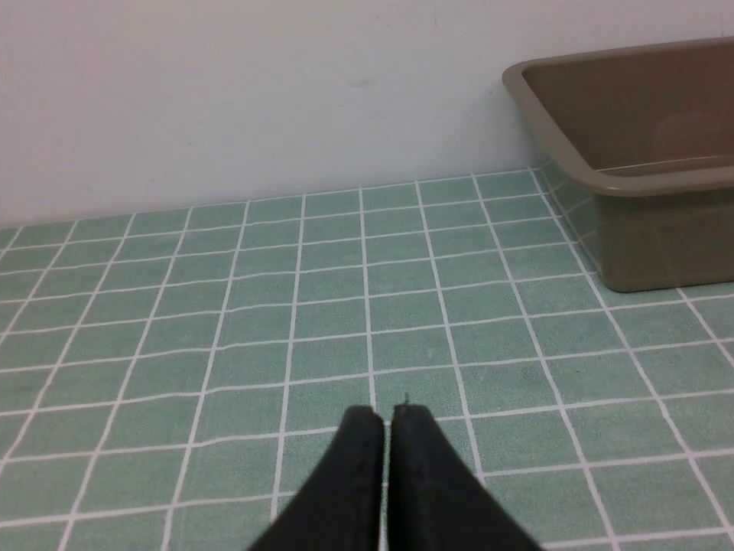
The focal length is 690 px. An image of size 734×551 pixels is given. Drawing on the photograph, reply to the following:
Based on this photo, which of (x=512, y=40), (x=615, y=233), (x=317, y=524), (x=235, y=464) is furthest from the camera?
(x=512, y=40)

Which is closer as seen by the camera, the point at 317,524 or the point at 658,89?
the point at 317,524

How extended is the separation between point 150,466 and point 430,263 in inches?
9.05

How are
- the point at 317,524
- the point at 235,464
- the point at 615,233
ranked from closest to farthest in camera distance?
the point at 317,524 < the point at 235,464 < the point at 615,233

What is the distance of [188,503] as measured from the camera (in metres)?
0.323

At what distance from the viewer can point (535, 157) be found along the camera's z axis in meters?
0.594

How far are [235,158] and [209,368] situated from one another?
23.4cm

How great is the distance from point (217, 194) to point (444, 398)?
321 mm

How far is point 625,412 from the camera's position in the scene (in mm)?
348

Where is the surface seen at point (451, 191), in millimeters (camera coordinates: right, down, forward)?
(70, -70, 575)

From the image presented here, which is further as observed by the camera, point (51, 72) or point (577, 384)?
point (51, 72)

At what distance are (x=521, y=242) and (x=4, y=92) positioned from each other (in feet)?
1.360

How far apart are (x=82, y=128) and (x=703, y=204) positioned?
461 mm

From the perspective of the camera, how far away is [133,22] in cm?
51.9

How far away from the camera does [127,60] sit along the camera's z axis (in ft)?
1.753

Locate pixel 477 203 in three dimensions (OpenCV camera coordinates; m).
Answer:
(0.089, -0.057, 0.553)

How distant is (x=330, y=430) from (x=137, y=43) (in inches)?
13.60

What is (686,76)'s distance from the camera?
542 mm

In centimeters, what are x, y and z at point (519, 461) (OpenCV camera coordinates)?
(7.2, 8.8, 32.7)

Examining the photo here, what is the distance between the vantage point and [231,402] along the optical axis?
1.247ft

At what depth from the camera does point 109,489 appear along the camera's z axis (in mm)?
336

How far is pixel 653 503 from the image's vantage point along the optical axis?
0.987 ft

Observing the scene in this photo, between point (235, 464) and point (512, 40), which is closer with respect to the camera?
point (235, 464)
